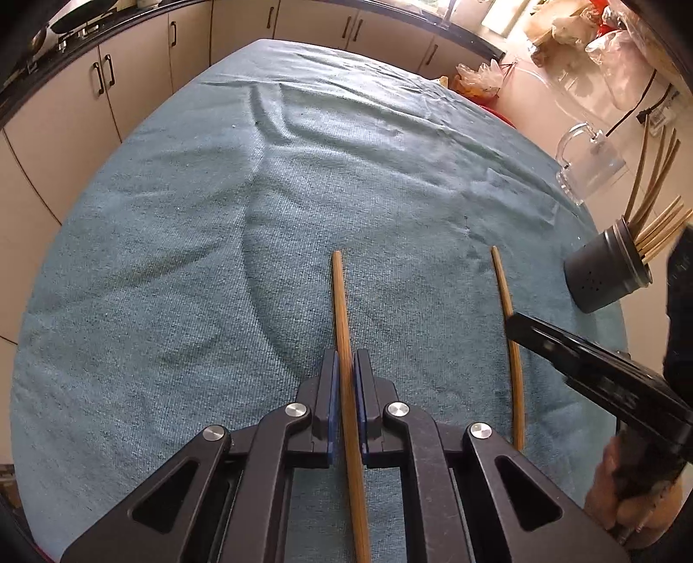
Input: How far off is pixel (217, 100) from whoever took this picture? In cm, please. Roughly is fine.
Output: 19 cm
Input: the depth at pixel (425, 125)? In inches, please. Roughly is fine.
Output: 10 in
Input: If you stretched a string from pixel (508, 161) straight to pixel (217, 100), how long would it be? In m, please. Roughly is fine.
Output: 0.36 m
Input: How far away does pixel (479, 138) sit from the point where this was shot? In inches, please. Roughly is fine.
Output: 11 in
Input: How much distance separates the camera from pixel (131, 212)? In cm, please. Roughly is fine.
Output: 12 cm
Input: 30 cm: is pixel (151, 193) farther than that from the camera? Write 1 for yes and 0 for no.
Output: 0
